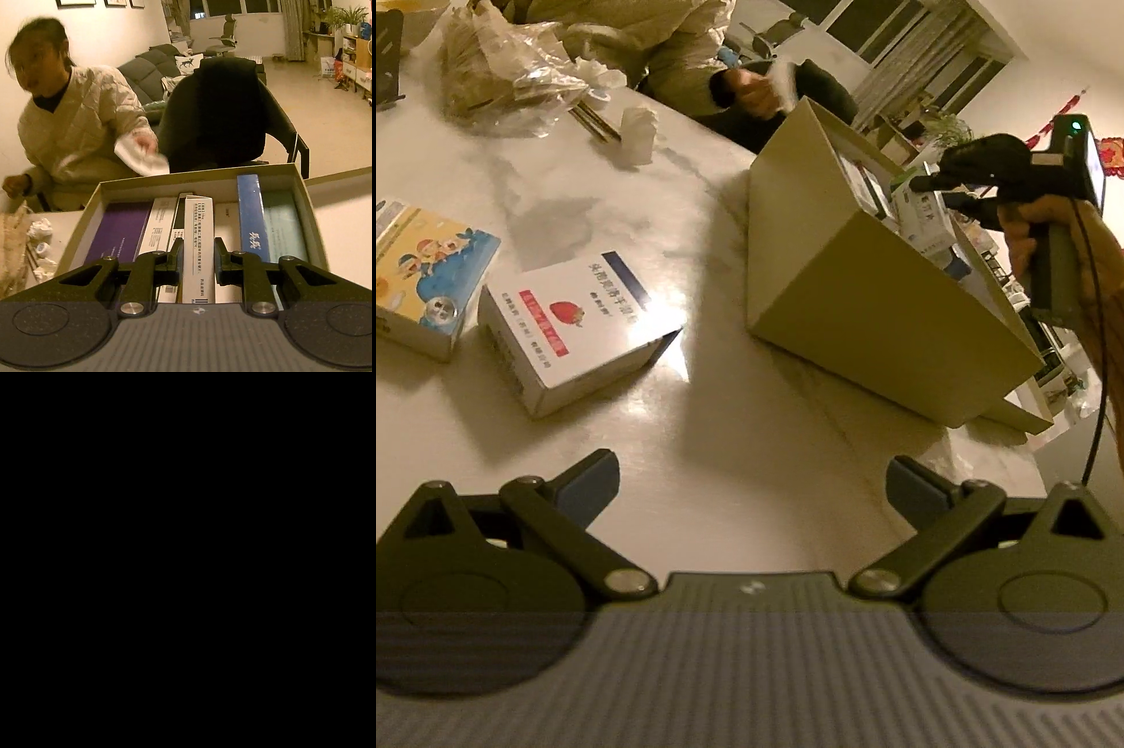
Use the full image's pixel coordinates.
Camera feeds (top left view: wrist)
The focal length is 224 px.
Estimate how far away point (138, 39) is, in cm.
199.4
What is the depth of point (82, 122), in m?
0.555
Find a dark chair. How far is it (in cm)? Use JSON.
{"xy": [217, 111], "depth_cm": 76.5}
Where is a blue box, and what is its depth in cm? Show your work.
Location: (252, 216)
Edges: (239, 219), (263, 218)
Size in pixels = sqrt((263 - 239)^2 + (219 - 218)^2) = 24 px
Actual size: about 2.1 cm
Depth = focal length * actual size / size in pixels = 224 * 2.1 / 24 = 19.6 cm
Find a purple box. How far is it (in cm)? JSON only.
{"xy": [120, 231], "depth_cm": 23.7}
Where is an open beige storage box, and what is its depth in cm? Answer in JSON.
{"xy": [309, 210], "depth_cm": 18.9}
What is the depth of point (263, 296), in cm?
6.2
